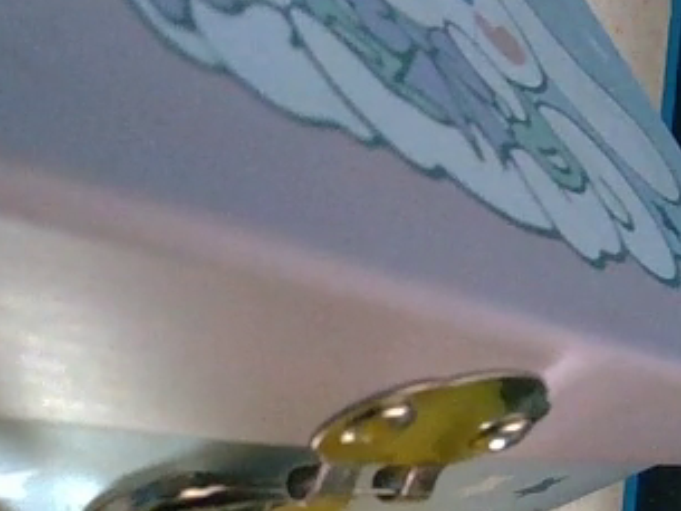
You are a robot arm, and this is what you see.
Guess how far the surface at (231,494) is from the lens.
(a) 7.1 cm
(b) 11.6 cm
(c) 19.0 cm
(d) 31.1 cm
a
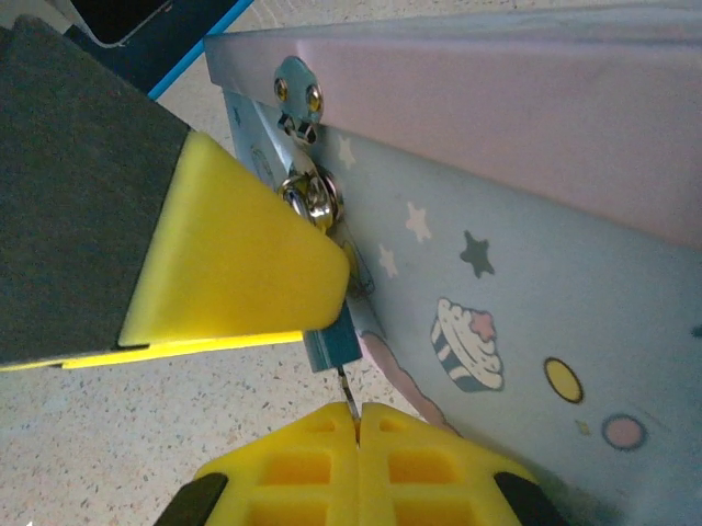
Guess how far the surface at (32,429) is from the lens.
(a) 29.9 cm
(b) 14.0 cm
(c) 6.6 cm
a
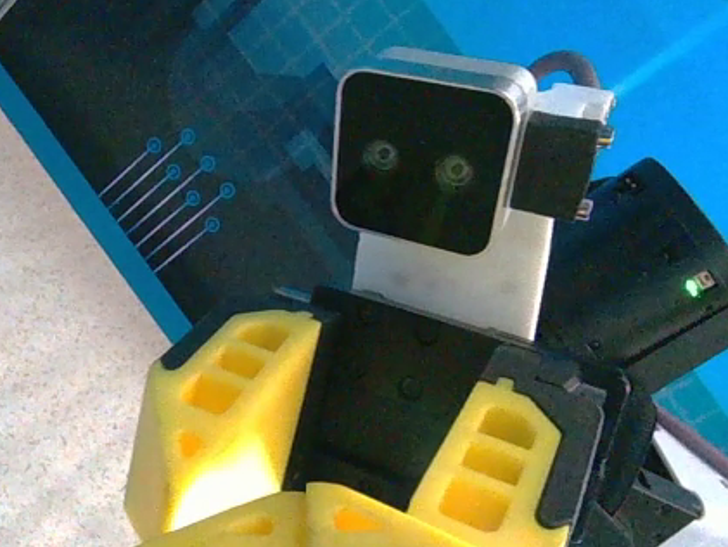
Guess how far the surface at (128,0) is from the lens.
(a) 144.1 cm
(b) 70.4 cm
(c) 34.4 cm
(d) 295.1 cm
b
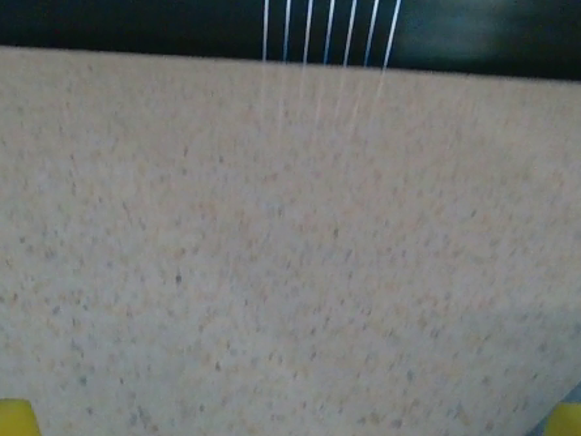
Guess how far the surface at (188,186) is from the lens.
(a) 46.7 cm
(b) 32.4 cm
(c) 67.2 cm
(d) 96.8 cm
b
